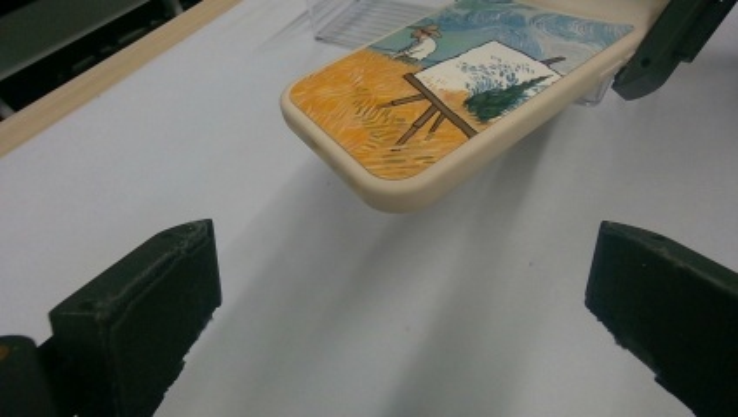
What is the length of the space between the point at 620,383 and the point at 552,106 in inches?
4.93

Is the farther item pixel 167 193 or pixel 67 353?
pixel 167 193

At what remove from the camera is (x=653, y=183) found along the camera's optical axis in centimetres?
22.7

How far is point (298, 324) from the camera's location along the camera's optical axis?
0.624 feet

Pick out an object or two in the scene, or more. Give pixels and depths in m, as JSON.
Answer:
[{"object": "phone case", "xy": [453, 96], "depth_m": 0.133}]

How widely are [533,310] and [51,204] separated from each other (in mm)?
309

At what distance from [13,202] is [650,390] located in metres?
0.39

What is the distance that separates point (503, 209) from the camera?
0.22m

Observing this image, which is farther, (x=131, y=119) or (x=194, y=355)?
(x=131, y=119)

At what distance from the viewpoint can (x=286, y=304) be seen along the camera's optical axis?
197mm

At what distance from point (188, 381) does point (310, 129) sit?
0.443 ft

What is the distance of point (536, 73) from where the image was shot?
0.442 feet

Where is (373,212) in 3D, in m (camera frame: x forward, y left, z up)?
(0.229, -0.002, -0.002)

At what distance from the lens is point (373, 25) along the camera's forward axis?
0.36 meters

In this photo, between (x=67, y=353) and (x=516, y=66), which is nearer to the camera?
(x=67, y=353)

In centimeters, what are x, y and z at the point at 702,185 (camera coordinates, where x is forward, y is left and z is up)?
(22.3, -19.8, 1.4)

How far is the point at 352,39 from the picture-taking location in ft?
1.15

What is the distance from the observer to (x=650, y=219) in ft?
0.69
